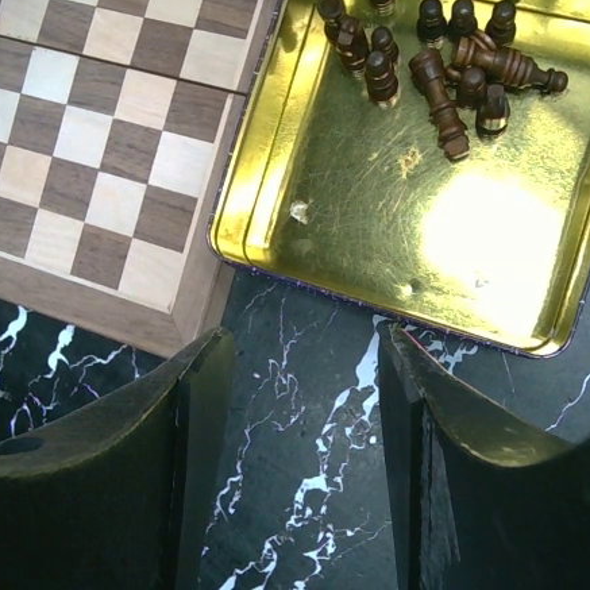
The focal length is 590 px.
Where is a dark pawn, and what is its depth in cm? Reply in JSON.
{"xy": [500, 29], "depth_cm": 28.7}
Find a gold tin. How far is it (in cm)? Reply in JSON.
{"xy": [455, 245], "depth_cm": 30.3}
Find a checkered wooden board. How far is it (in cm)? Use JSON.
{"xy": [150, 6], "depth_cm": 31.8}
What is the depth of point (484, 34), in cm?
28.9
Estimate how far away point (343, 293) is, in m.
0.263
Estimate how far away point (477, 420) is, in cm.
8.6
